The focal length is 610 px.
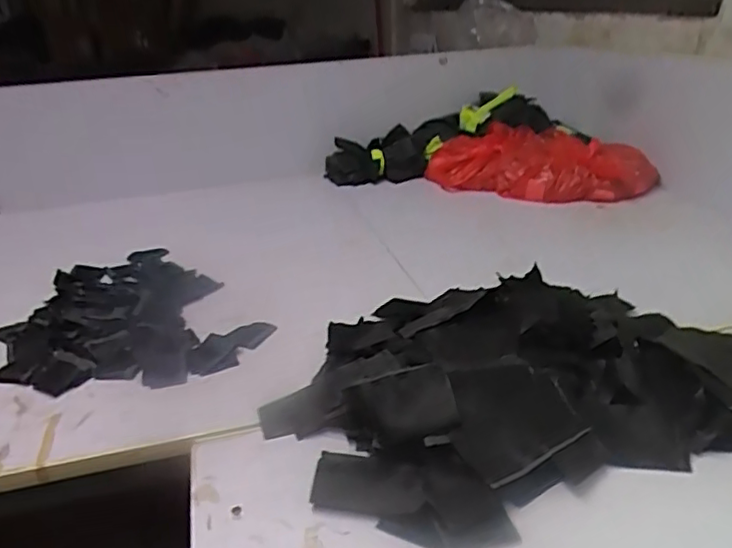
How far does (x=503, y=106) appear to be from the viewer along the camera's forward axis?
1333 millimetres

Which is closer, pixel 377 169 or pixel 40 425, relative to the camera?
pixel 40 425

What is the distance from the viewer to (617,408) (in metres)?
0.537

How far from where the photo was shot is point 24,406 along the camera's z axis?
64.5cm

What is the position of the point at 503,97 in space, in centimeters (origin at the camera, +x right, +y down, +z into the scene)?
(30.1, -38.6, 133.7)

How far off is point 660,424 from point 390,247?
0.979 metres

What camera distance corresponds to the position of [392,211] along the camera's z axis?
140.9 centimetres

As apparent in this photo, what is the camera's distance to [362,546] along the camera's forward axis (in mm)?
445

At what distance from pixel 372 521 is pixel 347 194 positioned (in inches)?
39.63

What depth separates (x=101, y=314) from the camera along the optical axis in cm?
76.3

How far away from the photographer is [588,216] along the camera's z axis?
1.125m

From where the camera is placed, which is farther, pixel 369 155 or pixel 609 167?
pixel 369 155

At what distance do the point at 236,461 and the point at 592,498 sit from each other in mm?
296

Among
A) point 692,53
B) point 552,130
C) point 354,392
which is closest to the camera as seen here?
point 354,392

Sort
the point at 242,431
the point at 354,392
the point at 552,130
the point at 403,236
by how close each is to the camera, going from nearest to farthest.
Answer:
the point at 354,392, the point at 242,431, the point at 552,130, the point at 403,236

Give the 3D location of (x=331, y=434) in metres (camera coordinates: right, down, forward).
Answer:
(-0.031, 0.146, 0.556)

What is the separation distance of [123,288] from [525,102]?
3.038 feet

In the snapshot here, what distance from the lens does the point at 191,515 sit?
0.488m

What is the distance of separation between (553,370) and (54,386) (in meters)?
0.523

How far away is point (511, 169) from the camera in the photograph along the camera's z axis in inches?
47.57

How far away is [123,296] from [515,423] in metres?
0.554

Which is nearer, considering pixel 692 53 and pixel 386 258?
pixel 692 53

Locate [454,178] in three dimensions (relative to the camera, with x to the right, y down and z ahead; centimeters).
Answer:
(18.2, -19.6, 125.5)
